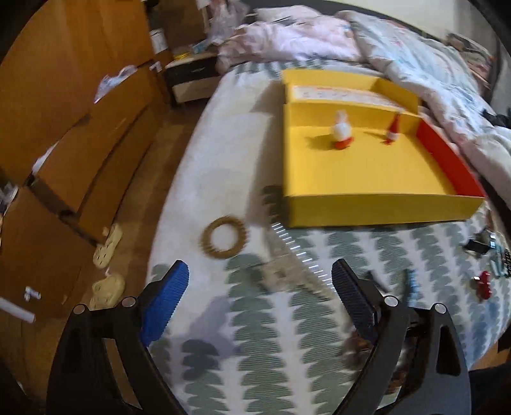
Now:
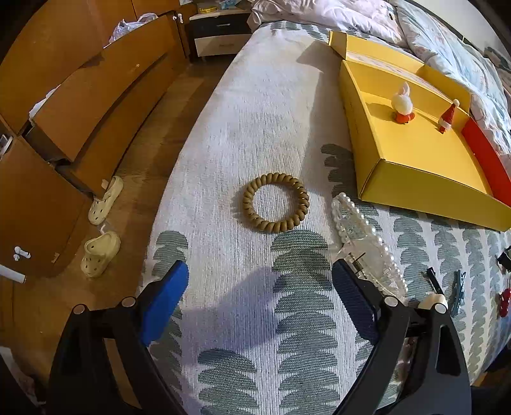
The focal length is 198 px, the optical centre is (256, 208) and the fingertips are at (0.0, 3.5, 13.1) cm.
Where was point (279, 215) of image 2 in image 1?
[229, 245]
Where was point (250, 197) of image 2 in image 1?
[210, 234]
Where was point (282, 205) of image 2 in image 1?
[231, 238]
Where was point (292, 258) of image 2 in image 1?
[239, 274]
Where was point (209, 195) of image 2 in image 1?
[184, 237]
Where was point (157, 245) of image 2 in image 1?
[152, 275]
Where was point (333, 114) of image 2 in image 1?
[275, 157]
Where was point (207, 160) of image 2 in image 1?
[181, 211]
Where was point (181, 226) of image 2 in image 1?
[167, 260]
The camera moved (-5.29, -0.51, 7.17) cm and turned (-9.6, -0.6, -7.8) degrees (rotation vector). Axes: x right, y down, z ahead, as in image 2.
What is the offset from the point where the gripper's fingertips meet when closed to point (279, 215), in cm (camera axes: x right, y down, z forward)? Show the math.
Match in image 1: (229, 245)
Lens distortion: small
With the camera's turn undone = (229, 245) rotated by (9.6, 0.6, 7.8) degrees = (229, 208)
Parallax in x = 229 - 279 = -50 px
Pixels from centre = 229 - 256 = -27 px
Depth = (focal length * move right - pixels from centre * move ahead) / parallax = (198 * (-5.29) - (-27) * 7.17) / (-50) = (-1047.42 - (-193.59)) / (-50) = -853.83 / (-50) = 17.1 cm
Right of the camera = (x - centre x) * depth / focal length = (279 - 256) * 17.1 / 198 = 2.0 cm
Down from the camera = (y - centre y) * depth / focal length = (215 - 208) * 17.1 / 198 = 0.6 cm
Offset = (right, down, depth) - fingertips = (2.0, 0.6, 17.1) - (0.0, 3.5, 13.1) = (2.0, -2.9, 4.0) cm
Is that point where the fingertips would close? no
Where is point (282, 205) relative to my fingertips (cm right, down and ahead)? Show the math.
Match in image 1: (231, 238)
Lens distortion: small
With the camera's turn undone = (231, 238) rotated by (9.6, 0.6, 7.8) degrees = (232, 201)
Parallax in x = 232 - 282 = -50 px
Pixels from centre = 232 - 256 = -24 px
Depth = (focal length * move right - pixels from centre * move ahead) / parallax = (198 * (-5.29) - (-24) * 7.17) / (-50) = (-1047.42 - (-172.08)) / (-50) = -875.34 / (-50) = 17.5 cm
Right of the camera = (x - centre x) * depth / focal length = (282 - 256) * 17.5 / 198 = 2.3 cm
Down from the camera = (y - centre y) * depth / focal length = (205 - 208) * 17.5 / 198 = -0.3 cm
Offset = (right, down, depth) - fingertips = (2.3, -0.3, 17.5) - (0.0, 3.5, 13.1) = (2.3, -3.8, 4.4) cm
Is that point where the fingertips would close? no
